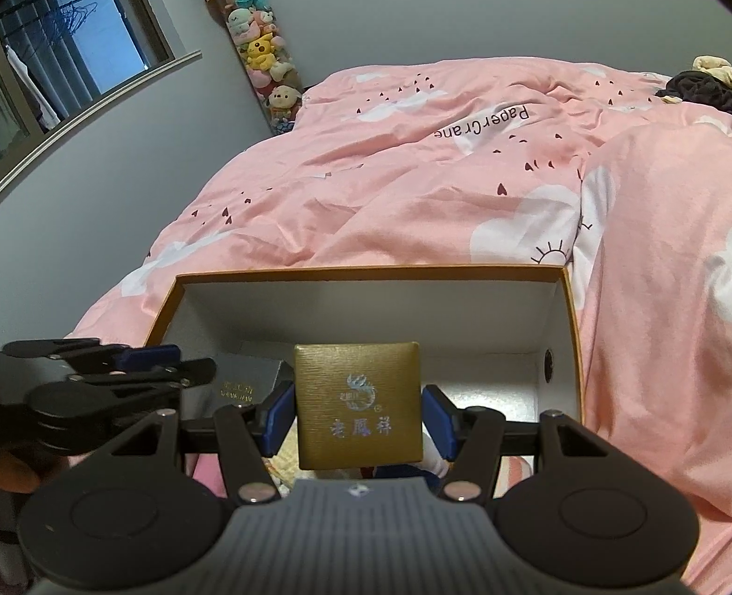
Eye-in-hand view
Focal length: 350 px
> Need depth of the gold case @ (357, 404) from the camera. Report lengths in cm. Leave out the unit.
13.6
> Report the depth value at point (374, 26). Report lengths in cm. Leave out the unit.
132.5
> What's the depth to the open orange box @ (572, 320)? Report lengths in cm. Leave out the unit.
16.1
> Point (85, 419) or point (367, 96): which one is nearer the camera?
point (85, 419)
